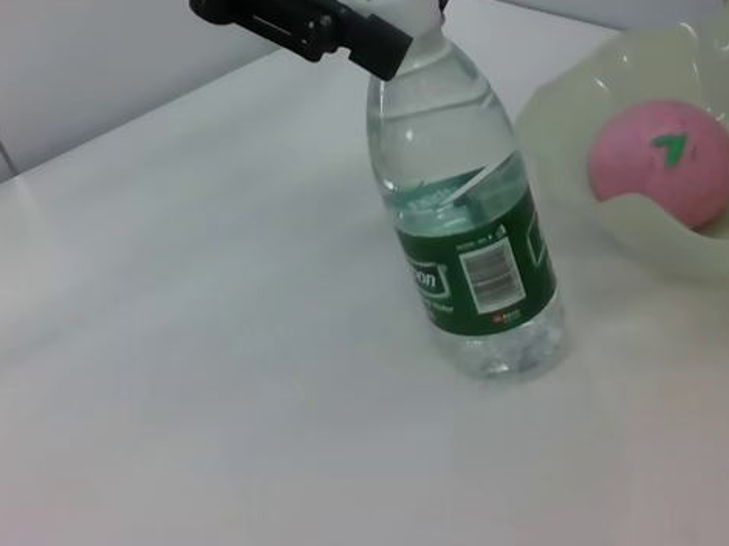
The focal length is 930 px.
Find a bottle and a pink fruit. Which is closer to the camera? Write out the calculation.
Bottle: pixel (449, 172), depth ≈ 37.0 cm
Pink fruit: pixel (663, 149), depth ≈ 44.2 cm
Compare the depths: 37.0 < 44.2
Closer to the camera: bottle
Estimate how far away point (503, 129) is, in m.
0.38
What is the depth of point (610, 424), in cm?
37.9
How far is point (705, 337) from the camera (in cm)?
40.4
